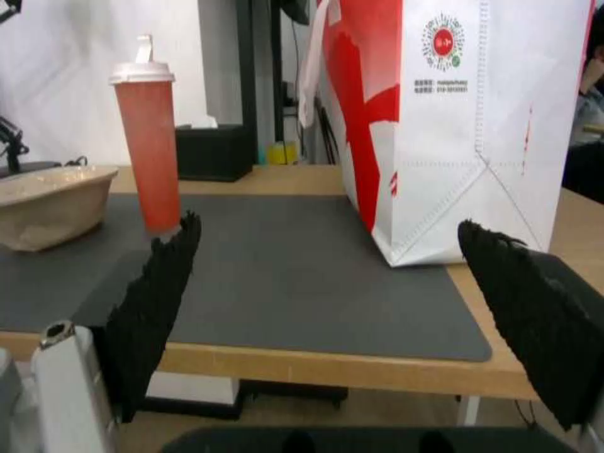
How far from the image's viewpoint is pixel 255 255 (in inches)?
16.76

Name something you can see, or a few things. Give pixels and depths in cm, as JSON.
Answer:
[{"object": "beige paper-like bowl", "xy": [50, 204], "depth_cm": 41.8}, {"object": "takeout bag", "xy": [465, 125], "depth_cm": 34.2}, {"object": "white lid", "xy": [143, 72], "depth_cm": 43.2}]

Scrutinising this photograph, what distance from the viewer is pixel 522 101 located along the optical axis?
1.099 feet

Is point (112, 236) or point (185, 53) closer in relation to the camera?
point (112, 236)

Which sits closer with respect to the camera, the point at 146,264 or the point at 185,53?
the point at 146,264

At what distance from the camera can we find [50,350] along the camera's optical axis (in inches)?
2.44

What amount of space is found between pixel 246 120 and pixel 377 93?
76.0 cm

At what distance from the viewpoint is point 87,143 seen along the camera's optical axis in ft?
3.229

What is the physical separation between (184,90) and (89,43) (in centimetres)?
30.9

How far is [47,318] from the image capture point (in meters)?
0.315

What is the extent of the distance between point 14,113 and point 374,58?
4.014ft

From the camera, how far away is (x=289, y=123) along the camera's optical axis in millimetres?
1971

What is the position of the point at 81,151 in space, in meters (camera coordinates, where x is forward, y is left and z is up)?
(0.994, 0.732, 0.185)

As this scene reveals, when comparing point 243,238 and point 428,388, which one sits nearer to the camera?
point 428,388

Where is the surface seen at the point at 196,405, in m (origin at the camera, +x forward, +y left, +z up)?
(1.276, 0.452, -0.562)

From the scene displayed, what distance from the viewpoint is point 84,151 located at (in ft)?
3.256

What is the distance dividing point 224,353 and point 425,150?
27.1 cm

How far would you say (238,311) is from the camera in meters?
0.324
